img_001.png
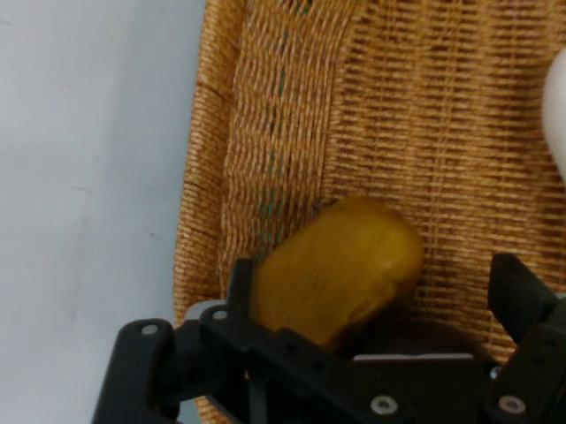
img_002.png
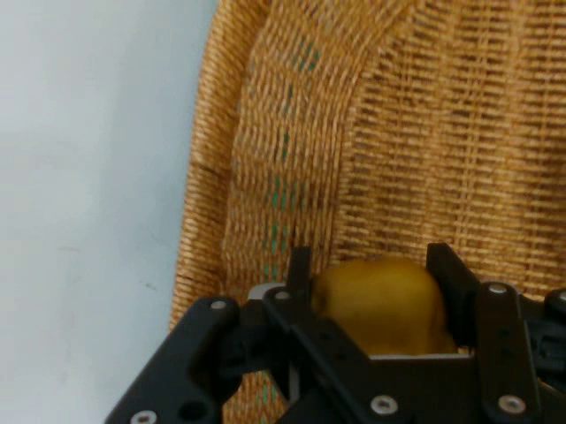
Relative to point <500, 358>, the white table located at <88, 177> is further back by 22.3cm.
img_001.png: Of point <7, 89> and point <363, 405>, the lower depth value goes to point <363, 405>.
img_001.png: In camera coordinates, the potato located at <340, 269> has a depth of 22.3cm.
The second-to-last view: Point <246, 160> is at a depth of 26.9cm.
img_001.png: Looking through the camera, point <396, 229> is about 22.5cm away.
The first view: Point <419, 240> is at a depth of 23.1cm.
